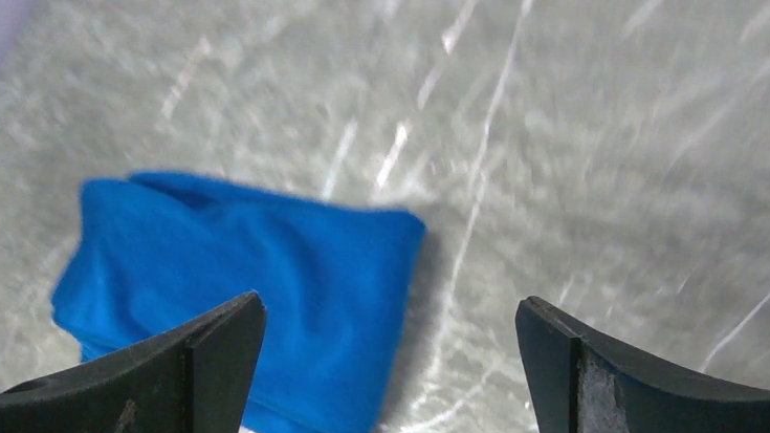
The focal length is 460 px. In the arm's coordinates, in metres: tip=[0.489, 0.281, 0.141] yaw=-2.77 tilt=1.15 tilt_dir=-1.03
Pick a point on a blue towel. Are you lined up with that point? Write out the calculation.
Blue towel: pixel (194, 240)
Going straight down, the gripper lands at: (475, 333)
Error right in the picture ≈ -0.200 m
Error up in the picture ≈ 0.069 m
Picture right, in the arm's axes = (cos(yaw), sin(yaw)) = (cos(-2.77), sin(-2.77)) = (-0.932, -0.363)
Picture up, in the arm's axes = (-sin(yaw), cos(yaw)) = (0.363, -0.932)
Move = error right · picture right + error up · picture up = -0.200 · (-0.932, -0.363) + 0.069 · (0.363, -0.932) = (0.211, 0.008) m
Goal = tip + move = (0.489, 0.281) + (0.211, 0.008) = (0.700, 0.289) m
Length of the move = √(0.211² + 0.008²) = 0.211 m
Lined up (within 0.02 m)? 0.211 ≥ 0.02, so no
